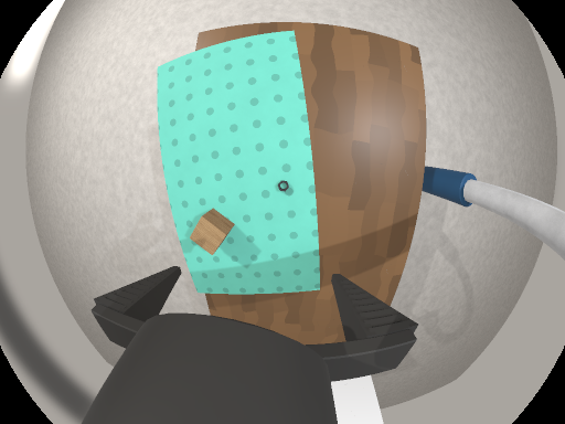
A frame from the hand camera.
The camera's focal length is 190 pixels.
* **larger camera distance the point at [211, 194] or the point at [151, 159]:** point at [151, 159]
* **range to the block at [211, 231] (centimetres):** 35
* **distance from camera to the point at [381, 36] (centimetres):** 27
* **estimated 3D distance, the block at [211, 231] to the point at [88, 117] (centimetres):** 185
* **the point at [88, 117] range from camera (centimetres):** 93
* **distance the point at [129, 204] to the point at [338, 318] (centimetres):** 147
